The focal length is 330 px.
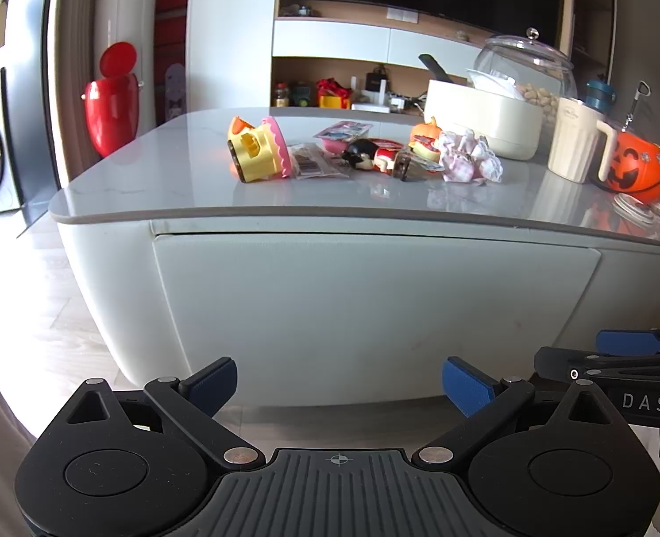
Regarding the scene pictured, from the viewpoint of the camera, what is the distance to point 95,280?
25.6 centimetres

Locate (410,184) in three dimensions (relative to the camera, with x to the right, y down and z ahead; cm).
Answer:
(7.2, -7.7, 29.3)

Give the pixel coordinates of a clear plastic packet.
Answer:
[310,161]

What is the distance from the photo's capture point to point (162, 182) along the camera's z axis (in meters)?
0.278

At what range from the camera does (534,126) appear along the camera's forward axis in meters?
0.440

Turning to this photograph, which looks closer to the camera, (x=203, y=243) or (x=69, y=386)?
(x=203, y=243)

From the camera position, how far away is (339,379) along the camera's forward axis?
34.7cm

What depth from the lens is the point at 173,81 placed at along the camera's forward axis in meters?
1.423

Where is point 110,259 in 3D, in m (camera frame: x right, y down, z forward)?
(-0.189, -0.010, 0.245)

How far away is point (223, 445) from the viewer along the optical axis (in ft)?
0.212

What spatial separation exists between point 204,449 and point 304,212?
0.196m

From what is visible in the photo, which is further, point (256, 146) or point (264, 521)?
point (256, 146)

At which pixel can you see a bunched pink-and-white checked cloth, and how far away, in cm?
(466,156), 31.8 cm

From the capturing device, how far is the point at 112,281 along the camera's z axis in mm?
257

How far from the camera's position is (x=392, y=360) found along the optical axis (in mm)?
335

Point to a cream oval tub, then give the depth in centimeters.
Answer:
(482, 117), 47.4 centimeters

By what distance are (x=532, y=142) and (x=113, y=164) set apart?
0.624 m

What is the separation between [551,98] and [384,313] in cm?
59.9

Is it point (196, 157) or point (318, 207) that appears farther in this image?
point (196, 157)

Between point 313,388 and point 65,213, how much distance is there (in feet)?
1.019
